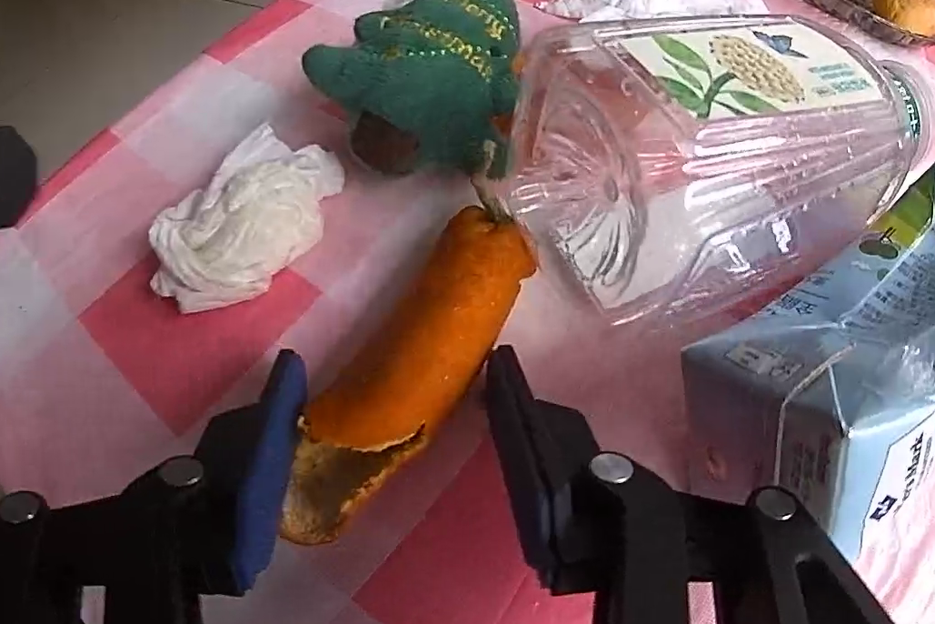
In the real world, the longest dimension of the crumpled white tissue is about 6 cm.
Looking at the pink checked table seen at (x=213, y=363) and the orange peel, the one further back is the pink checked table.
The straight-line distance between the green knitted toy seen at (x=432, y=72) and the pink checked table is 9 cm.
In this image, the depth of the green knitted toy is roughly 14 cm.
